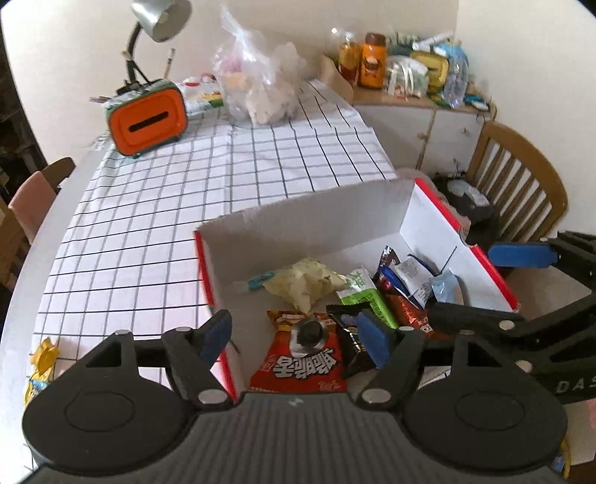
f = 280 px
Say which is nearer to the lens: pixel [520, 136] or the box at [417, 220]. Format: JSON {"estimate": "box at [417, 220]"}
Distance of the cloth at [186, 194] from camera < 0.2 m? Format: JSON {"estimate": false}
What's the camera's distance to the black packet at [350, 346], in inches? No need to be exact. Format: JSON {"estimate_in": 10}
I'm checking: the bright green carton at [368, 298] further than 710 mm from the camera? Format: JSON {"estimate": false}
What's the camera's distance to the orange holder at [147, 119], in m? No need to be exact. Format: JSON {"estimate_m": 0.52}
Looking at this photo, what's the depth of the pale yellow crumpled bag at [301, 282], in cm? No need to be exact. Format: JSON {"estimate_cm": 30}
